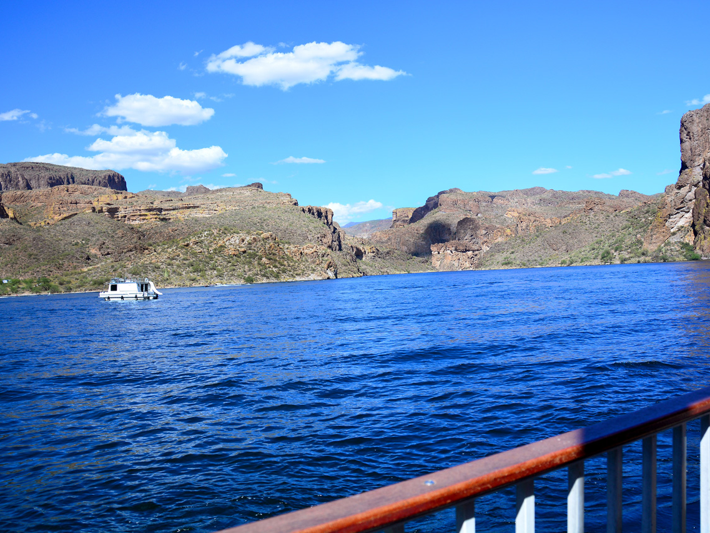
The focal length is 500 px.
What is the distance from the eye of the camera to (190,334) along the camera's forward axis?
29.0 meters

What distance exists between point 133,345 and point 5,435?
1477cm

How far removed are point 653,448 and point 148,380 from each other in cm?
1699

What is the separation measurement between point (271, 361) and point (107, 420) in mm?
7608

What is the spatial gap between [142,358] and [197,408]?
32.8 feet

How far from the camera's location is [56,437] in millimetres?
11161

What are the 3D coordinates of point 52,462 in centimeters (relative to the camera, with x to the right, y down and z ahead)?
(-574, 373, 959)

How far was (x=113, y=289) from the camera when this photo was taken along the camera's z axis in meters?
72.8

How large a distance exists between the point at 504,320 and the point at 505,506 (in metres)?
23.6

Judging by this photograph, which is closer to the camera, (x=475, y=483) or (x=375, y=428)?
(x=475, y=483)

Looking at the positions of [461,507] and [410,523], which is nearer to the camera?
[461,507]

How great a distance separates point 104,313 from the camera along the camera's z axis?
48.0 m

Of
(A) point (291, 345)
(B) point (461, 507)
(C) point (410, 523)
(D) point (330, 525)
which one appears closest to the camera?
(D) point (330, 525)

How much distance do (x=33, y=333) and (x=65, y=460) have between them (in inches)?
1096

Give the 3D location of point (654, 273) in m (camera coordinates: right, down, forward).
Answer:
(44.23, 1.14, 74.12)

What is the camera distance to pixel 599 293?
46.3 meters

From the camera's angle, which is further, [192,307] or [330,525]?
[192,307]

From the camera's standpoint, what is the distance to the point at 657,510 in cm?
679

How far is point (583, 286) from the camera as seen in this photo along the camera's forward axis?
194 feet

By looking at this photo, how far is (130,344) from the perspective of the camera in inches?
1032

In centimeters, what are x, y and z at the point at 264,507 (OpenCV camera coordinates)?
(-135, 359, 750)

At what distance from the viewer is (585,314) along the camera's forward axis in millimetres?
30560

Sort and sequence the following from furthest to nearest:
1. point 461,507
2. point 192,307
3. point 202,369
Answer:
point 192,307 > point 202,369 > point 461,507
